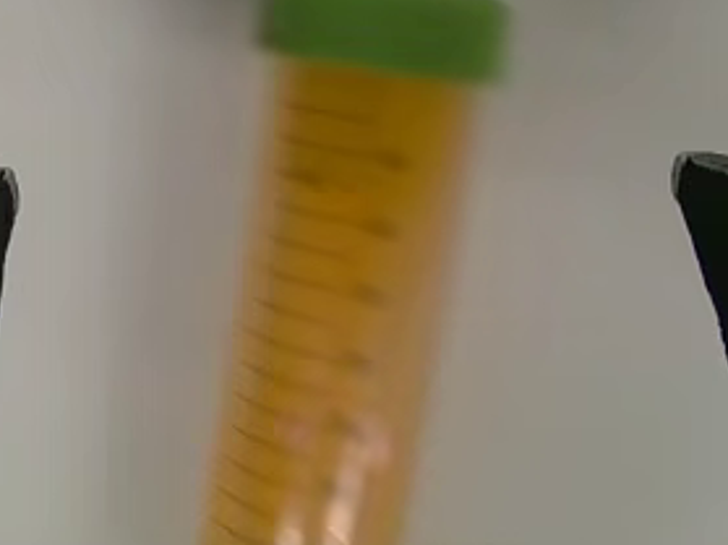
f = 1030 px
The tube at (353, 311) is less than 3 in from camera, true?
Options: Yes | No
No
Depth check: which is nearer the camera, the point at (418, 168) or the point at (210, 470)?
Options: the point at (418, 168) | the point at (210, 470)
the point at (418, 168)
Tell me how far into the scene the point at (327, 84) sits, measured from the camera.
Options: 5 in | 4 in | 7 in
5 in
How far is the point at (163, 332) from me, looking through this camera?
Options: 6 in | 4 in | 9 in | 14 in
6 in
